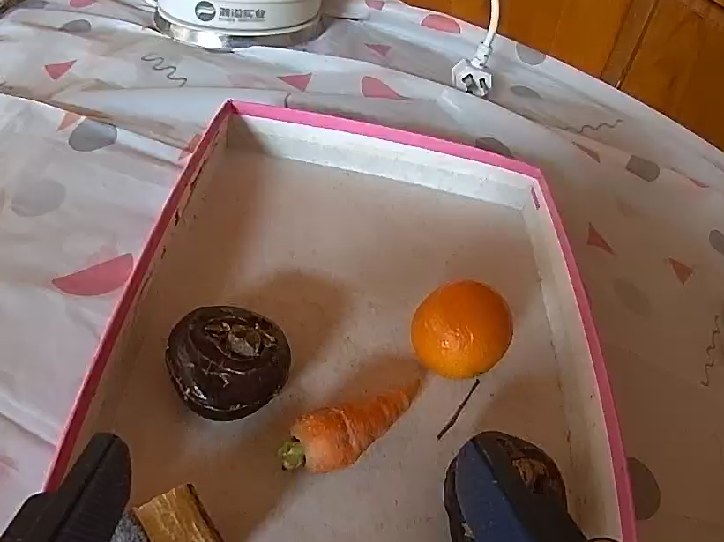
Query: If the carrot is going to bump into the layered brown block located at x=170, y=538 by moving sideways, it has to move which way in the picture, left or right?
A: left
B: right
Result: A
Query: Sweeping a ruler's edge bottom-to-top across the picture, which object does it meet first, the carrot or the layered brown block located at x=170, y=538?
A: the carrot
B: the layered brown block
Result: B
Query: Which direction, left or right, would the layered brown block located at x=170, y=538 need to go to end up on the other side of the carrot as seen by the camera?
A: right
B: left
Result: A
Query: Does the dark round fruit located at x=227, y=359 appear somewhere other than right of the photo's centre?
A: yes
B: no
Result: A
